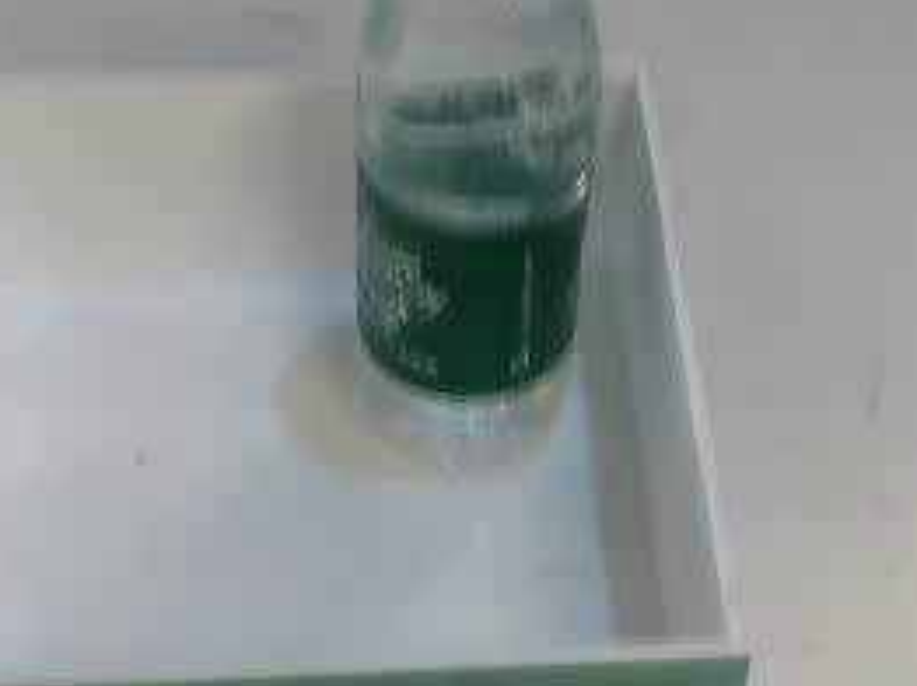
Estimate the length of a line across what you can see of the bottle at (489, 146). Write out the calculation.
True span ~ 5.7 cm
Edge pixels: (358, 146), (593, 146)
Span in pixels = 593 - 358 = 235 px
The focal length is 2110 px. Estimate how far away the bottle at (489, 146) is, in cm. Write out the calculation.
Distance = focal length * true span / span in pixels = 2110 * 5.7 / 235 = 51.2 cm
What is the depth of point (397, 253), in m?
0.528
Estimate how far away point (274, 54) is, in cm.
69.8
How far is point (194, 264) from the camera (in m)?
0.625
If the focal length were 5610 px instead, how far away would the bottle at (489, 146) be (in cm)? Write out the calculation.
Distance = focal length * true span / span in pixels = 5610 * 5.7 / 235 = 136.1 cm
